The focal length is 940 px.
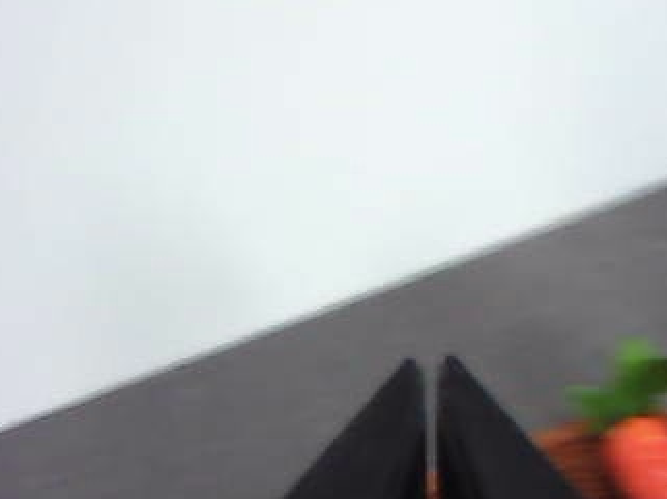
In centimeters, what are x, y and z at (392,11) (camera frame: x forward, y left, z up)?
(72.5, -4.5, 18.7)

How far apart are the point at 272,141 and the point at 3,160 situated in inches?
7.51

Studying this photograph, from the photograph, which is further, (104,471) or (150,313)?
(150,313)

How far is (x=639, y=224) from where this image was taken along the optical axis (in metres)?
0.840

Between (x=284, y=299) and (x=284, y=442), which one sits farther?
(x=284, y=299)

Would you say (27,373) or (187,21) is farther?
(27,373)

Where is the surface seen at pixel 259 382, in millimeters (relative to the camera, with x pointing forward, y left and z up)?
(759, 56, -103)

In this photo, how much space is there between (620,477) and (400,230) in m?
0.351

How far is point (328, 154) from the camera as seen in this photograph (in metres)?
0.760

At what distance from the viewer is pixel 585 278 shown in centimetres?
78.6

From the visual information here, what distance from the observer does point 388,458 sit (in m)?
0.096

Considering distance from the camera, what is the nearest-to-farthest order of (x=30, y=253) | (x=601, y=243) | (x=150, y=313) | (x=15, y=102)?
(x=15, y=102) < (x=30, y=253) < (x=150, y=313) < (x=601, y=243)

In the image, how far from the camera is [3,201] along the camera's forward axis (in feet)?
2.274

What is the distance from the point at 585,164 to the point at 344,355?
0.947ft

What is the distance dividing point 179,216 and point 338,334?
0.534 feet

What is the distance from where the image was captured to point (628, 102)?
2.744 ft

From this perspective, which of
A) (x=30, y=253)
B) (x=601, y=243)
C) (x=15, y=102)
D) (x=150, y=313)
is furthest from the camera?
(x=601, y=243)

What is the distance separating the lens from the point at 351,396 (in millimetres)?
718

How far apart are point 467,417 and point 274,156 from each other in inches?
25.68

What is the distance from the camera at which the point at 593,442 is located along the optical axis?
53.8 cm

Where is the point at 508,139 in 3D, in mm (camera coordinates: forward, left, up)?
(811, -153, 96)

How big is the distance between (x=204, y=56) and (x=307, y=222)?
0.544 feet

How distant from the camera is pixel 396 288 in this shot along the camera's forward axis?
2.727 feet
